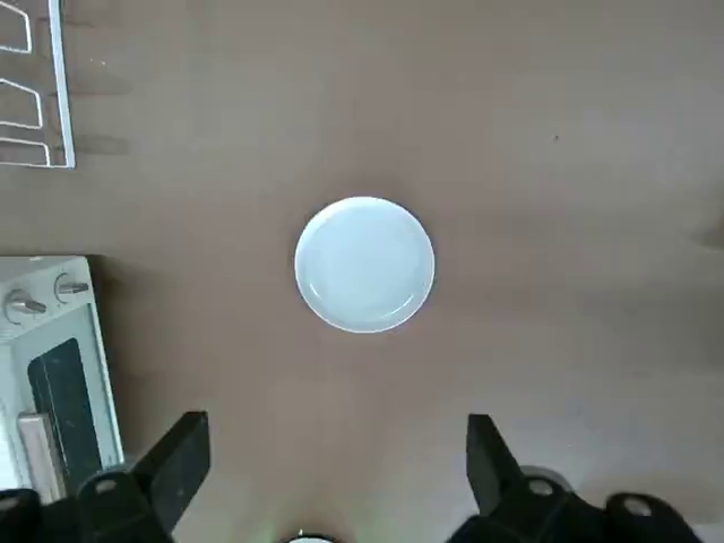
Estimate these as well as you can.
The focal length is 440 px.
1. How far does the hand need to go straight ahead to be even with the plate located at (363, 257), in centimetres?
44.2 cm
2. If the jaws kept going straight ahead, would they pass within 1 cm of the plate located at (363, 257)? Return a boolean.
false
